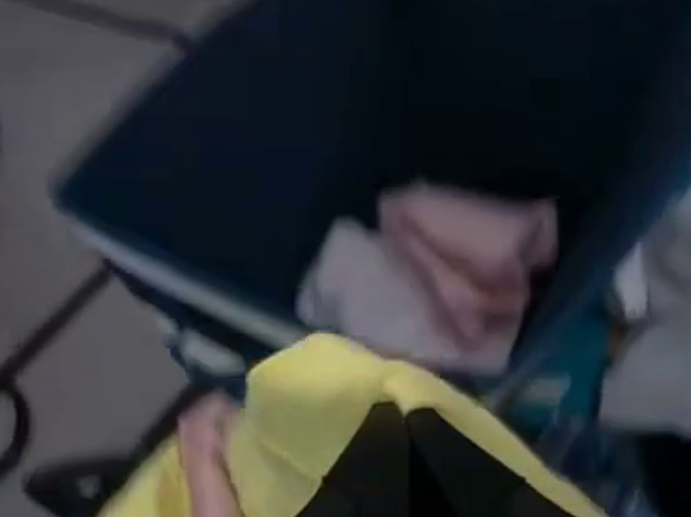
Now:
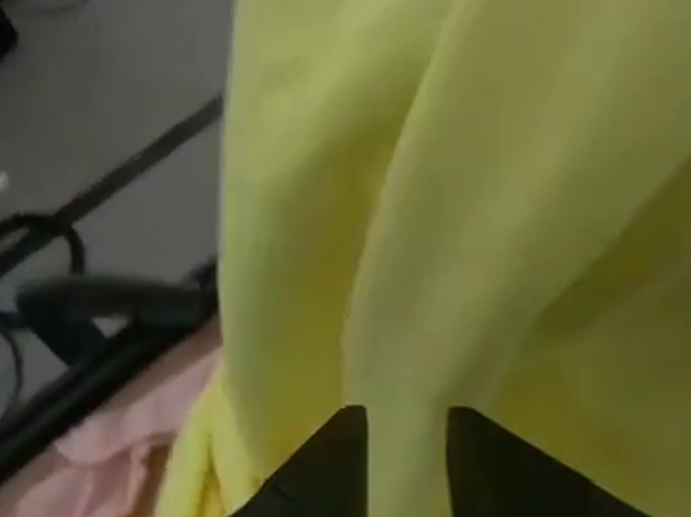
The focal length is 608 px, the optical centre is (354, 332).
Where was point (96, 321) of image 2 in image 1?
[80, 483]
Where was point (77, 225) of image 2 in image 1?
[19, 379]
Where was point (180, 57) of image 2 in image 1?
hidden
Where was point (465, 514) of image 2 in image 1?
on the gripper
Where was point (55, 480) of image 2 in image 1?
out of view
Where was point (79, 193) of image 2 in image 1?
[13, 352]
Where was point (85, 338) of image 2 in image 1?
[73, 499]
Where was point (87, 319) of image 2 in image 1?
[73, 482]
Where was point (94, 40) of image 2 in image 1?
[3, 209]
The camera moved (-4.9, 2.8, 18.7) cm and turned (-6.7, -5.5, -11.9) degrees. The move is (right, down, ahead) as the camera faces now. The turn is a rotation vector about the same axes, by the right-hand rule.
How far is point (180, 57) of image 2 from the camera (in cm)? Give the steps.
Match in image 1: hidden, so can't triangulate
Depth by eye ≈ 165.8 cm
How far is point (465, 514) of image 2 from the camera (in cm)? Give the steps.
Match in image 1: it moves with the camera, so can't triangulate
Depth by eye ≈ 9.4 cm
